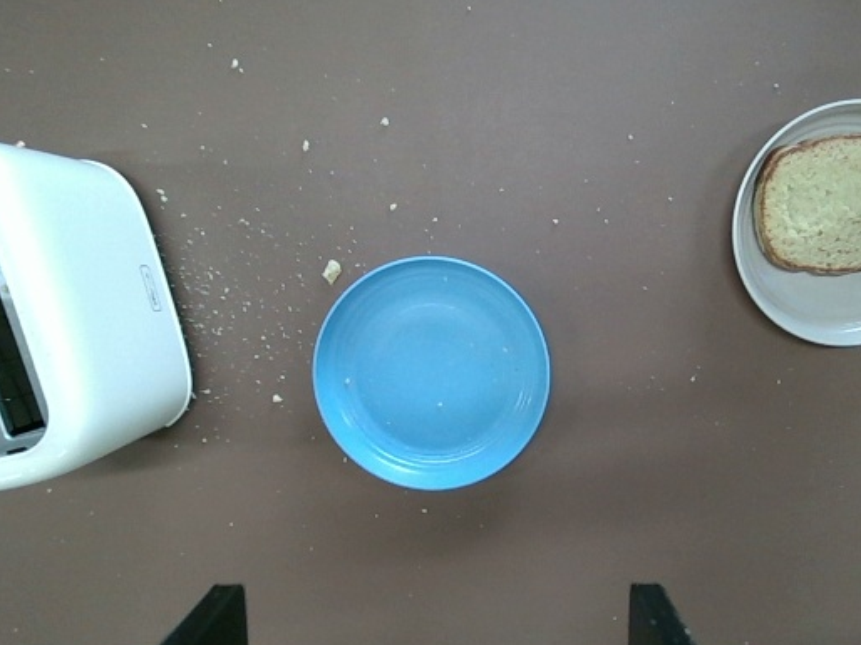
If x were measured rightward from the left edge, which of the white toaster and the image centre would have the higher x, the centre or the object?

The centre.

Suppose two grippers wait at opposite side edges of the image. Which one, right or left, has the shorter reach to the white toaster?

Left.

